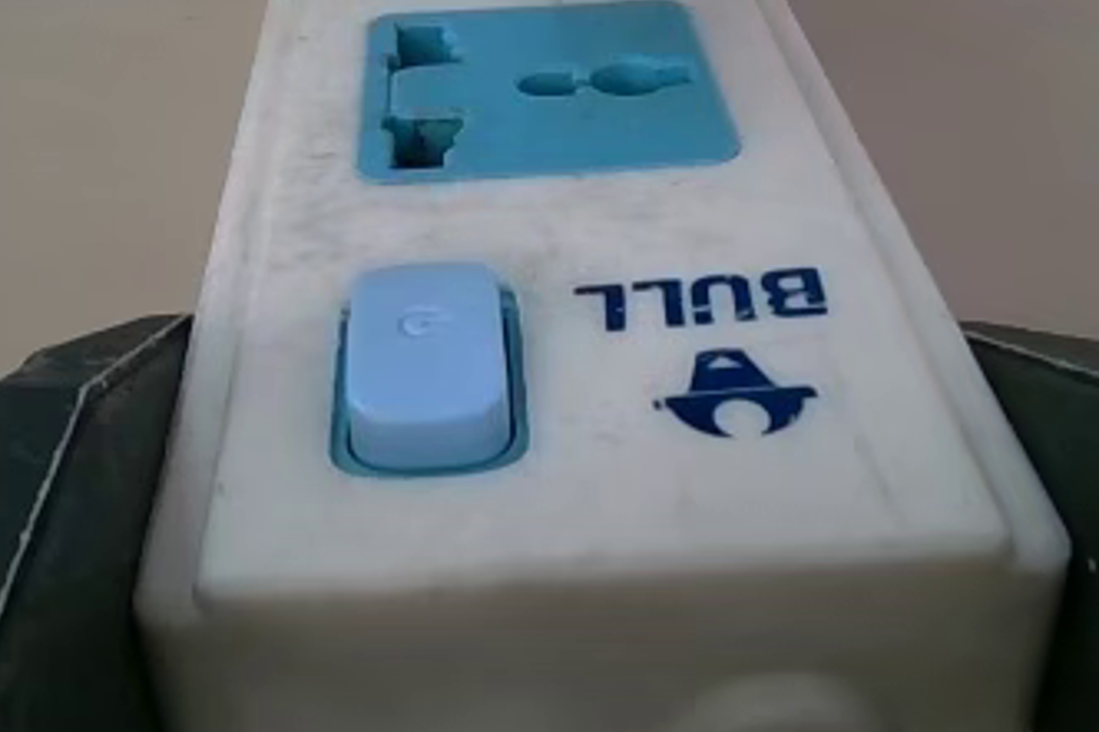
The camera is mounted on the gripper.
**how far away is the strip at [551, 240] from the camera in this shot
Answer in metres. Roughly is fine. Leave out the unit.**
0.10

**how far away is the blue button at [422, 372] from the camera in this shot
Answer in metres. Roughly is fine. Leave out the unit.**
0.08

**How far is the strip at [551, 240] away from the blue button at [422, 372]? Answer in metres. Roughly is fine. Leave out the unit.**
0.02

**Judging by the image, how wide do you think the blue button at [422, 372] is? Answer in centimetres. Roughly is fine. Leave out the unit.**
1

